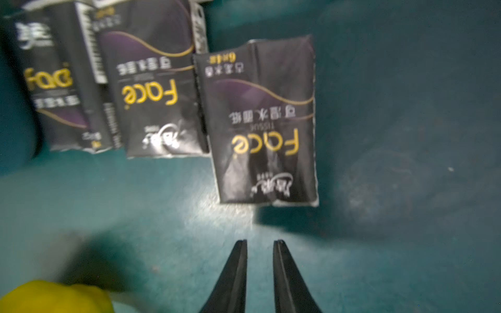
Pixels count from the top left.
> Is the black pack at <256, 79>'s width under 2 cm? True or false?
false
